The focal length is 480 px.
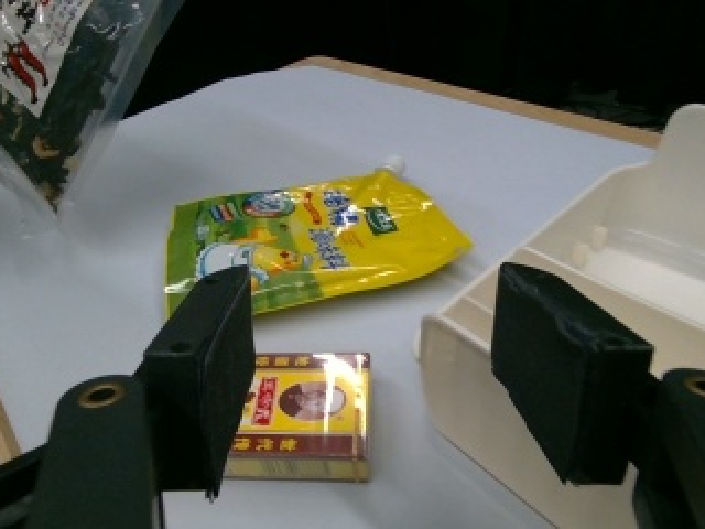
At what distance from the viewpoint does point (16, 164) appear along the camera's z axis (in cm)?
33.8

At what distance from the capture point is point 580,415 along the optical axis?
0.072 m

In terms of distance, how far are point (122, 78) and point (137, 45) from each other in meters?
0.024

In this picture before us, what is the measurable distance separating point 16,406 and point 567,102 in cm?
228.3

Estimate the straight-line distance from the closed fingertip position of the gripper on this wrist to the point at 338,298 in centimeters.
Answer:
20.7

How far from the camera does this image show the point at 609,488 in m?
0.149

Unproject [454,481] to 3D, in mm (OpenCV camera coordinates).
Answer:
(47, 99, 220)

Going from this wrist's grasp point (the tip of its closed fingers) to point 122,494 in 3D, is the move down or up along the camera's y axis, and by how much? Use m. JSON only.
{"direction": "down", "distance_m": 0.018}

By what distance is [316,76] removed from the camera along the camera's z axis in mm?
652

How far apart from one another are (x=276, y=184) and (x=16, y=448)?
0.279 meters

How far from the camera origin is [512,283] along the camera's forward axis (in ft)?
0.303

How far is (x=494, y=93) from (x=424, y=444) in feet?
5.442

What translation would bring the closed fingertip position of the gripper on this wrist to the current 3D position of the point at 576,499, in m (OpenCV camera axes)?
(0.075, 0.077, 0.060)

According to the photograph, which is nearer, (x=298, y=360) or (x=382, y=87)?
(x=298, y=360)

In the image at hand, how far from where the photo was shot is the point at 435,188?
1.351 ft

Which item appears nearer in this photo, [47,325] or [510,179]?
[47,325]

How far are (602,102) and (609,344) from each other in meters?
2.358

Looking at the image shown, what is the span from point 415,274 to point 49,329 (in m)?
0.249

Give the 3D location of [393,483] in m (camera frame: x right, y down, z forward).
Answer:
(0.019, 0.101, 0.222)

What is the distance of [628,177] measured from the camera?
1.029 ft

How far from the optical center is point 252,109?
581mm

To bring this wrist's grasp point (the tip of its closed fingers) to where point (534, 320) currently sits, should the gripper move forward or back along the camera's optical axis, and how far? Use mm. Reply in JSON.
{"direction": "back", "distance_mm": 28}

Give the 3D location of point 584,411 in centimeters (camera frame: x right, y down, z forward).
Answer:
(3.4, 2.1, 7.1)

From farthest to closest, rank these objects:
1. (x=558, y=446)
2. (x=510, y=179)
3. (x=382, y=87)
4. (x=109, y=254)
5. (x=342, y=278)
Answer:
(x=382, y=87) > (x=510, y=179) > (x=109, y=254) > (x=342, y=278) > (x=558, y=446)

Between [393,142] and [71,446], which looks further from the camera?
[393,142]

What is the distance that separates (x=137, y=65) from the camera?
1.062 ft

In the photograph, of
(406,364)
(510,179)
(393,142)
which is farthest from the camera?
(393,142)
